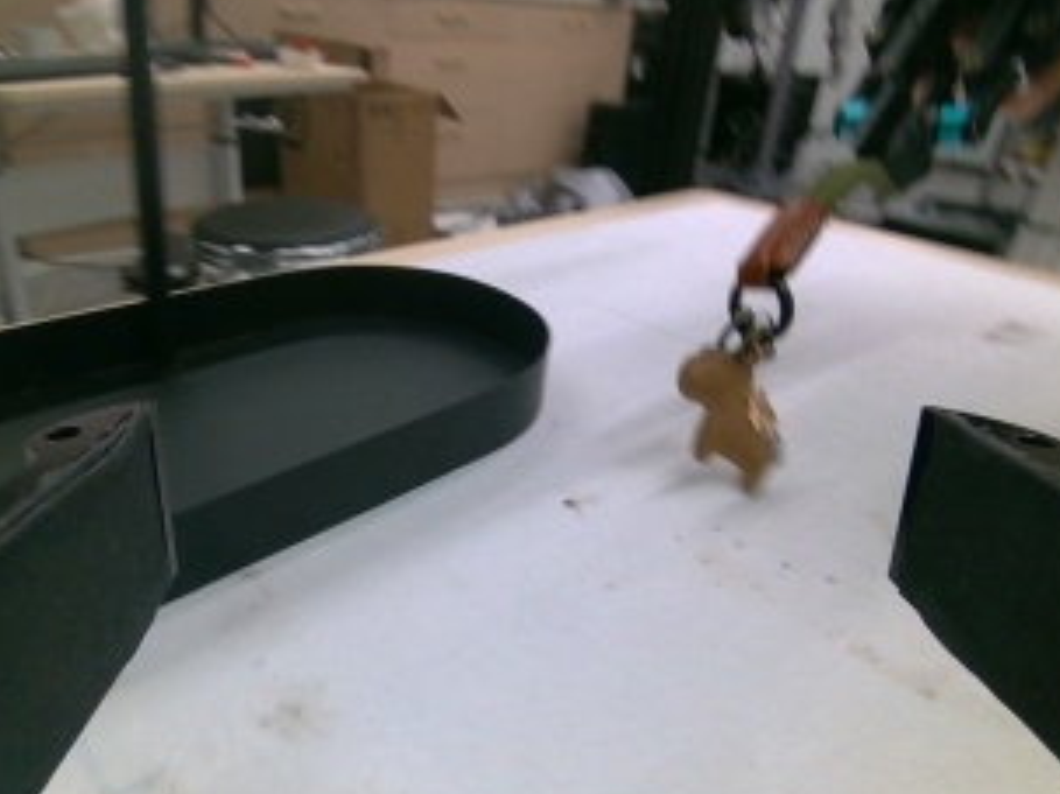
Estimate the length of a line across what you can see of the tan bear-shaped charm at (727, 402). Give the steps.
Physical span ≈ 5.4 cm
Endpoints: (717, 351), (745, 488)
Apparent span = √((745 − 717)² + (488 − 351)²) = 140 px
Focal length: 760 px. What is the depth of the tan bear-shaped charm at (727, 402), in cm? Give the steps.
Distance = focal length × physical span ÷ apparent span = 760 × 5.4 ÷ 140 = 29.3 cm
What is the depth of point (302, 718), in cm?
18.8
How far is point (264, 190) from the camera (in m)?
2.55
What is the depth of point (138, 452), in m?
0.08
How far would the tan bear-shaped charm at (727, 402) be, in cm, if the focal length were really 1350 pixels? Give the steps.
Distance = focal length × physical span ÷ apparent span = 1350 × 5.4 ÷ 140 = 52.1 cm
